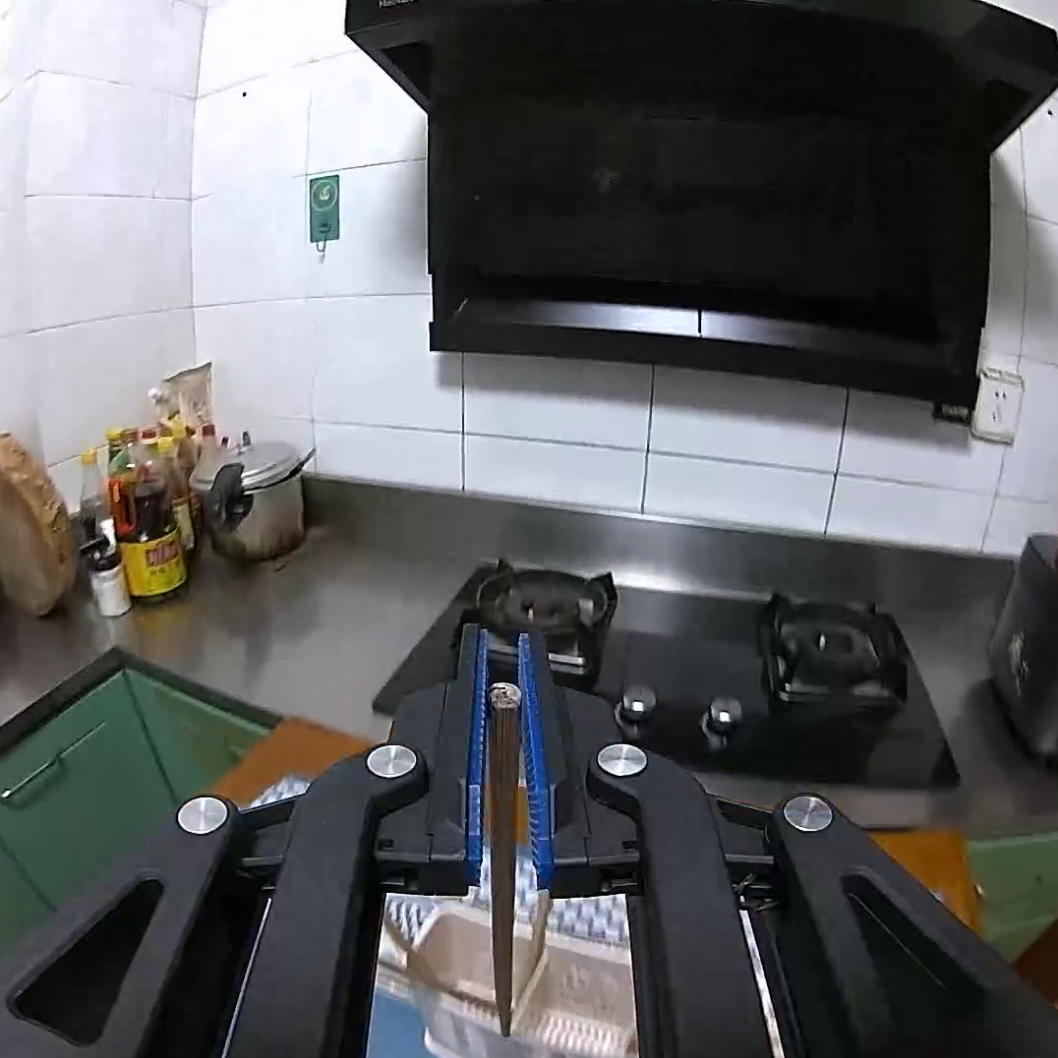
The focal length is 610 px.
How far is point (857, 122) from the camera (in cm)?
62.3
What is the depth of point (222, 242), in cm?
111.5
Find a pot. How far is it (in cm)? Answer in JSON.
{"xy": [253, 504], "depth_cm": 102.2}
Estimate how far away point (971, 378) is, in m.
0.71
